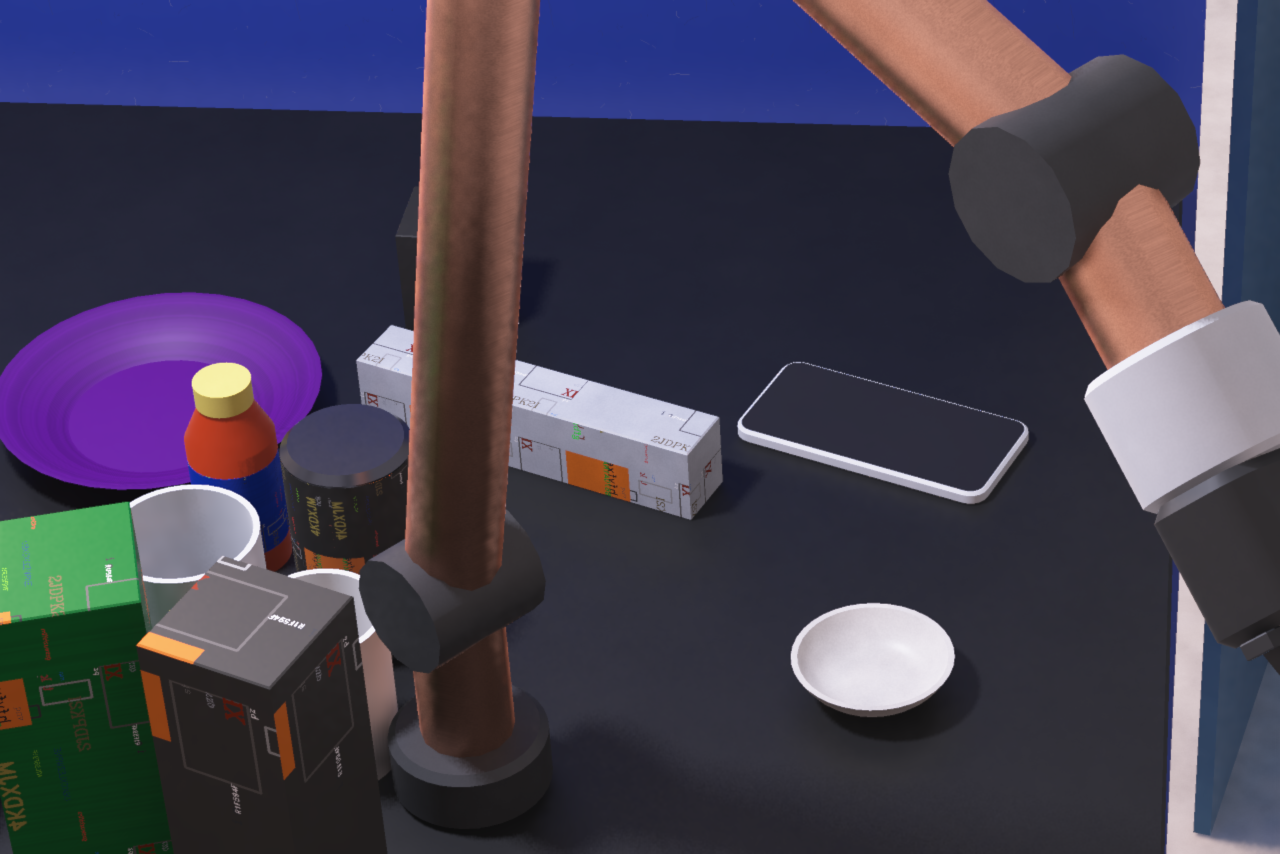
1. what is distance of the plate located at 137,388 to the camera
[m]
2.02 metres
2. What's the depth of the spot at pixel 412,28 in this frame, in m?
2.25 metres
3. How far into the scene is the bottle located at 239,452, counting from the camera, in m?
1.83 metres
